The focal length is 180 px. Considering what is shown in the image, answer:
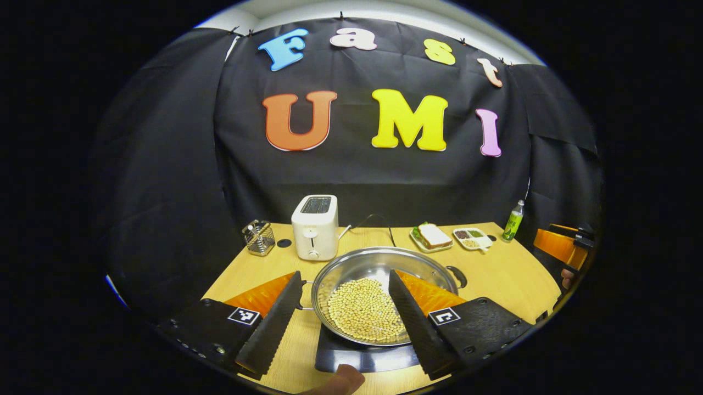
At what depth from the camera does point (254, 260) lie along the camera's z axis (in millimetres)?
455

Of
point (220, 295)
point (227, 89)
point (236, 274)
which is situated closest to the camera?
point (220, 295)

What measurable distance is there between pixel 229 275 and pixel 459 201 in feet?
3.239

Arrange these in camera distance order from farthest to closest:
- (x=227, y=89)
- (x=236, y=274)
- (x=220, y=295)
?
1. (x=227, y=89)
2. (x=236, y=274)
3. (x=220, y=295)

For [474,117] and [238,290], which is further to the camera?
[474,117]

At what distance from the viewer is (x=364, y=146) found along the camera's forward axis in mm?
676

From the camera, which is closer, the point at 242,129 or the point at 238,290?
the point at 238,290

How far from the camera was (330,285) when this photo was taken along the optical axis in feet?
0.932

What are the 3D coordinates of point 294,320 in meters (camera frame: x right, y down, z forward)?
(-0.113, 0.280, 0.263)

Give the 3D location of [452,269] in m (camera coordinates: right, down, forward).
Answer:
(0.307, 0.237, 0.422)

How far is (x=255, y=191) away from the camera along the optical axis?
713 mm

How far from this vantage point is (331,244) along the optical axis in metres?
0.471

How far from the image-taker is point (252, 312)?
2.63 inches

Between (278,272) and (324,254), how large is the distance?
149 mm

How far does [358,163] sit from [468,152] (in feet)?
1.742

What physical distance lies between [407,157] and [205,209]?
882mm

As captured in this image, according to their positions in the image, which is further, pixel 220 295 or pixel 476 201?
pixel 476 201

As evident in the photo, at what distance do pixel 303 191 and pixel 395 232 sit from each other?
427 millimetres

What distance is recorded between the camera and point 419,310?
78 mm

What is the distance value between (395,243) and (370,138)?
47.2 centimetres

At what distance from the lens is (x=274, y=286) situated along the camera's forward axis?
0.113 metres

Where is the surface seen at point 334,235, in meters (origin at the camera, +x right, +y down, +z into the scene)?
(-0.043, 0.111, 0.474)

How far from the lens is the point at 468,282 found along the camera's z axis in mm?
357
